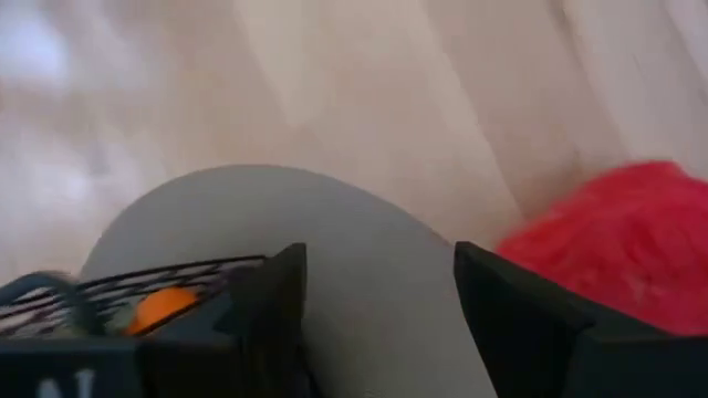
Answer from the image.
Query: Estimate the real-world distance between the surface at (163, 112) and the surface at (187, 216). Answer in cm. Leave out the unit.
Result: 7.1
Query: Report the depth value at the surface at (163, 112). Answer in cm. Leave out the unit.
Result: 23.7
Query: At what distance from the camera does the surface at (356, 192) appear in cm? Leave out the unit.
Result: 19.6
Query: What's the distance to the surface at (229, 91) from the camera position in cm? Leave out the unit.
Result: 21.9
Query: what depth is the surface at (69, 261) at
Answer in cm. Leave out the unit.
Result: 28.4
Query: Where along the depth axis is the surface at (559, 330), counting from the camera in cm? Leave out the unit.
Result: 6.4
Query: Given the surface at (187, 216) and the surface at (657, 90), return the one farther from the camera.
Result: surface at (187, 216)
